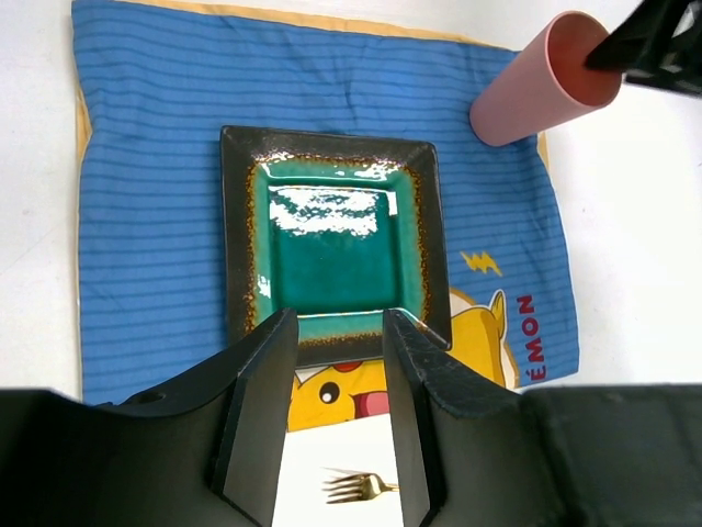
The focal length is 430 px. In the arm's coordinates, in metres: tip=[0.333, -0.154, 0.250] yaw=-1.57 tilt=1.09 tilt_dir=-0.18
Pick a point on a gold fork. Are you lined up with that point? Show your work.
Gold fork: at (357, 485)
Going straight down, the gripper lands at: (258, 334)
Gap right in the picture ≈ 0.092 m
Gap up in the picture ≈ -0.135 m
Picture right, in the arm's axes = (cos(yaw), sin(yaw)) = (cos(-1.57), sin(-1.57)) = (0.001, -1.000)
Picture up, in the arm's axes = (-sin(yaw), cos(yaw)) = (1.000, 0.001)
Move = gap right · picture right + gap up · picture up = 0.092 · (0.001, -1.000) + (-0.135) · (1.000, 0.001) = (-0.135, -0.092) m
Goal = tip + move = (0.333, -0.154) + (-0.135, -0.092) = (0.198, -0.246) m
Length of the move = √((-0.135)² + (-0.092)²) = 0.163 m
Lined up (within 0.02 m)? 0.163 ≥ 0.02, so no
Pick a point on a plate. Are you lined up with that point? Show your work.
Plate: at (335, 220)
Going straight down, the gripper lands at: (258, 334)
Gap right in the picture ≈ 0.064 m
Gap up in the picture ≈ 0.103 m
Picture right, in the arm's axes = (cos(yaw), sin(yaw)) = (cos(-1.57), sin(-1.57)) = (0.001, -1.000)
Picture up, in the arm's axes = (-sin(yaw), cos(yaw)) = (1.000, 0.001)
Move = gap right · picture right + gap up · picture up = 0.064 · (0.001, -1.000) + 0.103 · (1.000, 0.001) = (0.103, -0.064) m
Goal = tip + move = (0.333, -0.154) + (0.103, -0.064) = (0.436, -0.218) m
Length of the move = √(0.103² + (-0.064)²) = 0.121 m
Lined up (within 0.02 m)? 0.121 ≥ 0.02, so no
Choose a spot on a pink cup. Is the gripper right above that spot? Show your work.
Pink cup: at (546, 88)
Going straight down, the gripper lands at: (258, 334)
Gap right in the picture ≈ 0.219 m
Gap up in the picture ≈ 0.203 m
Picture right, in the arm's axes = (cos(yaw), sin(yaw)) = (cos(-1.57), sin(-1.57)) = (0.001, -1.000)
Picture up, in the arm's axes = (-sin(yaw), cos(yaw)) = (1.000, 0.001)
Move = gap right · picture right + gap up · picture up = 0.219 · (0.001, -1.000) + 0.203 · (1.000, 0.001) = (0.203, -0.219) m
Goal = tip + move = (0.333, -0.154) + (0.203, -0.219) = (0.536, -0.373) m
Length of the move = √(0.203² + (-0.219)²) = 0.299 m
Lined up (within 0.02 m)? 0.299 ≥ 0.02, so no
